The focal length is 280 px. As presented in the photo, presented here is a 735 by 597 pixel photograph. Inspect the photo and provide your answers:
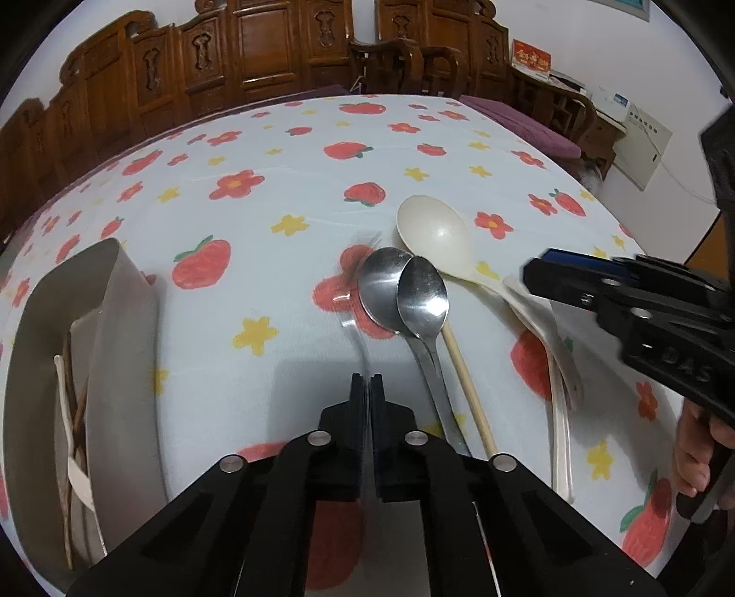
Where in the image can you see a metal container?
(120,312)

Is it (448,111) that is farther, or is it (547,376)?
(448,111)

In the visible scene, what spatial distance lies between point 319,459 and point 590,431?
160 mm

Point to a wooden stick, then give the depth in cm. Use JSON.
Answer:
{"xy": [468, 391], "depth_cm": 13.5}

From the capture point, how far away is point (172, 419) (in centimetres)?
11.8

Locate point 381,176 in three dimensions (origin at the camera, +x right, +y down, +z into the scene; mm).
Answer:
(14, -129, 246)

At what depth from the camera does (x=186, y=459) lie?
0.108 m

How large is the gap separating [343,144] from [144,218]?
0.237 meters

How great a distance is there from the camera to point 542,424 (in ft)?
0.411

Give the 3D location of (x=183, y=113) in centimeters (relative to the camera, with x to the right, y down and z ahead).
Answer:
(-71.4, -77.5, 71.5)

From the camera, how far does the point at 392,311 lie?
15.0cm

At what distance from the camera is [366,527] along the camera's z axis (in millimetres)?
99

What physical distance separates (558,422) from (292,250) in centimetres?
20.1

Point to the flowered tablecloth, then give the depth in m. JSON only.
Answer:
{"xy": [285, 183], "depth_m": 0.236}

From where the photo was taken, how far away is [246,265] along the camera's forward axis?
178 millimetres

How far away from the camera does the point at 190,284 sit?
0.551 ft

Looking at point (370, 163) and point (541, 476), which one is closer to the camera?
point (541, 476)

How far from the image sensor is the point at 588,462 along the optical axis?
110mm

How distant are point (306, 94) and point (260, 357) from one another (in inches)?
41.54

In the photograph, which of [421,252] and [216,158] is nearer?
[421,252]
